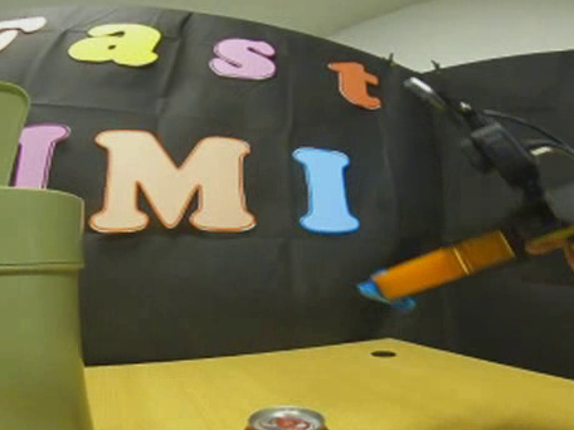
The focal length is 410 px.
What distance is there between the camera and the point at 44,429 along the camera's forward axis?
134mm

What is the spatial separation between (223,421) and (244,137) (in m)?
0.759

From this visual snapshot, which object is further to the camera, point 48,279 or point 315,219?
point 315,219

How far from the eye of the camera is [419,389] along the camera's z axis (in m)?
0.566

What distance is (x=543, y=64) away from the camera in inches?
35.00

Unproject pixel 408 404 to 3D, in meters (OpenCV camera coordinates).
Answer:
(0.181, 0.301, 0.490)

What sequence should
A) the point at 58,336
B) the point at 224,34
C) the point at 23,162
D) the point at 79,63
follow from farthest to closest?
1. the point at 224,34
2. the point at 79,63
3. the point at 23,162
4. the point at 58,336

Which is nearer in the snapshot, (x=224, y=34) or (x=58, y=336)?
(x=58, y=336)

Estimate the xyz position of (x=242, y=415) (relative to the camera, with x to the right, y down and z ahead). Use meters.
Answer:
(-0.059, 0.294, 0.450)

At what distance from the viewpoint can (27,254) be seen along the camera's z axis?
0.476 ft

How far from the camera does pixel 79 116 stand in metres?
0.813

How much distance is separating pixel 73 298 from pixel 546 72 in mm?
1217

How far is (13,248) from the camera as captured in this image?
0.459ft

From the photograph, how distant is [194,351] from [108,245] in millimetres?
324

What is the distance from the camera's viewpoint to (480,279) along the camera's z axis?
0.945 meters

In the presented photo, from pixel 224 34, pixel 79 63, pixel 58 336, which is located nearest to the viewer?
pixel 58 336

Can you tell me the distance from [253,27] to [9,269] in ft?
4.057

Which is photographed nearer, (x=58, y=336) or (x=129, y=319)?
(x=58, y=336)

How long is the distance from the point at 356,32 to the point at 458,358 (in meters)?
2.484

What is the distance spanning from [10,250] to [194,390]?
51.6 centimetres

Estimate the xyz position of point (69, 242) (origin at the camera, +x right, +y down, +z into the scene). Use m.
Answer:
(-0.102, 0.009, 0.168)

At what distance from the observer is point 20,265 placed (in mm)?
142

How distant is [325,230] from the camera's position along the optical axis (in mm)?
993
